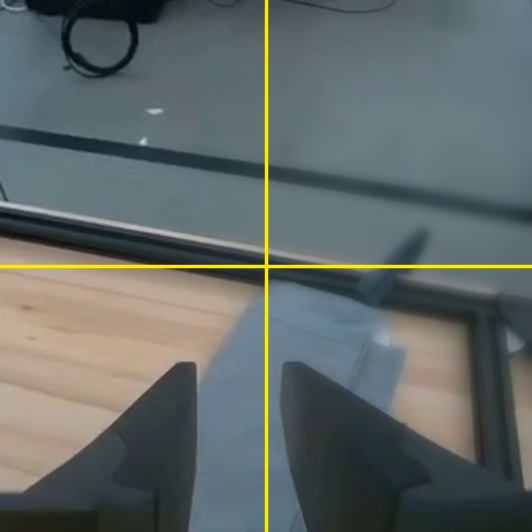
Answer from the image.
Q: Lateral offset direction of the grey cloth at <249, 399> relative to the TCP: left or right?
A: Right
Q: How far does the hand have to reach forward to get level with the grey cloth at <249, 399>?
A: 22.6 centimeters
